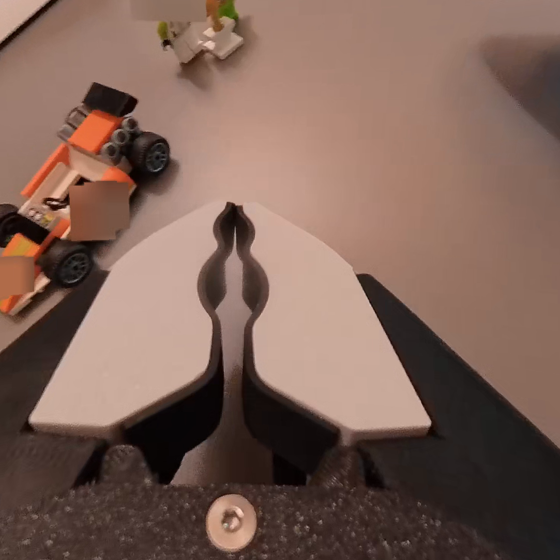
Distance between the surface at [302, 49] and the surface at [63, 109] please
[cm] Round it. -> 14 centimeters
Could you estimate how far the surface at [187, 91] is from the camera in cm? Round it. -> 21 centimeters
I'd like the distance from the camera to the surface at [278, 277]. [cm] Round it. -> 9 centimeters
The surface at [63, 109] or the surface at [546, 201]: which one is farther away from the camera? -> The surface at [63, 109]
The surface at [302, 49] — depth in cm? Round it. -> 21 centimeters
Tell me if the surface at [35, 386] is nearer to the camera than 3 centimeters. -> No
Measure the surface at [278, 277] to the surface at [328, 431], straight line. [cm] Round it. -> 4 centimeters
